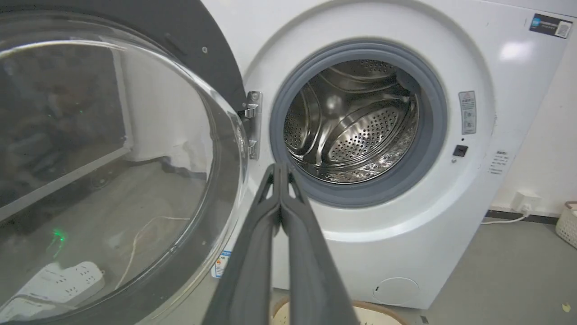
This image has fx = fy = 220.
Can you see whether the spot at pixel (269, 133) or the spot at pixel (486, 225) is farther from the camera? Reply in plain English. The spot at pixel (486, 225) is more distant.
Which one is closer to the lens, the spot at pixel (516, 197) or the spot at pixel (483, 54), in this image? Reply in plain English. the spot at pixel (483, 54)
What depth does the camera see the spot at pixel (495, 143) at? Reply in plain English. Somewhere near 375 mm.
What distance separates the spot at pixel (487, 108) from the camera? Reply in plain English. Close to 365 mm.
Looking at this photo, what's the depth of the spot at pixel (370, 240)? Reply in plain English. 492 mm from the camera.
